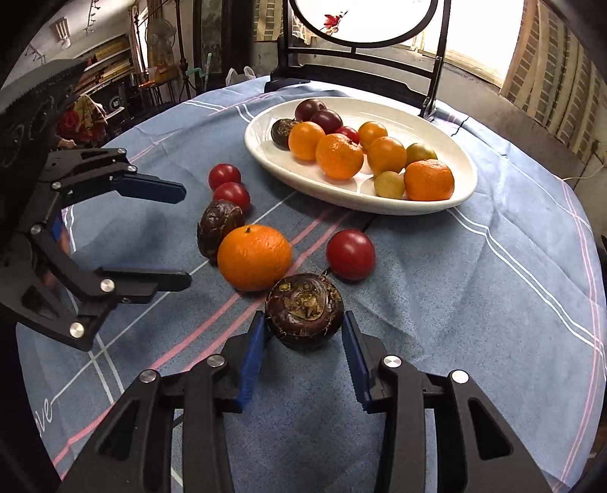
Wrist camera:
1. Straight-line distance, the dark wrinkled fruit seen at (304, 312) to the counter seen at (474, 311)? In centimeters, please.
12.6 cm
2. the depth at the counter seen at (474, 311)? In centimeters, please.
13.4 cm
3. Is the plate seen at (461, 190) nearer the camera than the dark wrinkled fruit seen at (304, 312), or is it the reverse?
The dark wrinkled fruit
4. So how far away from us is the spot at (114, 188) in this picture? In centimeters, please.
12.0 cm
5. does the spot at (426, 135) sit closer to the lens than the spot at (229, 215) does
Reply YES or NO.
NO
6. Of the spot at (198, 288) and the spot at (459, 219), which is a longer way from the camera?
The spot at (459, 219)
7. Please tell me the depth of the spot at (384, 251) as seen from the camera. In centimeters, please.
16.1 cm
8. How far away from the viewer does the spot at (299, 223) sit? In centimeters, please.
18.1 cm
